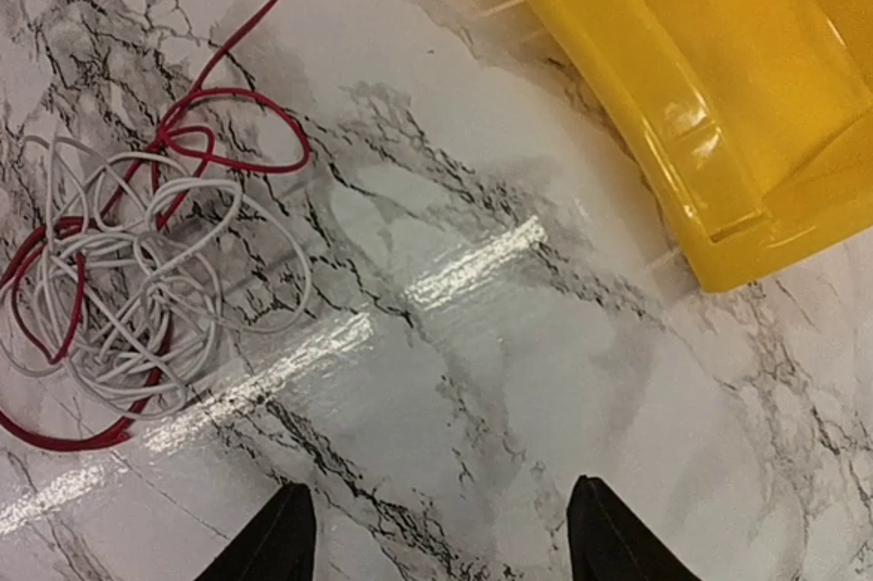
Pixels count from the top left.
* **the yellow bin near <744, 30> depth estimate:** 18 centimeters
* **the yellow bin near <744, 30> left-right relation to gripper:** right
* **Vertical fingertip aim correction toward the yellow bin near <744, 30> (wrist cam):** up
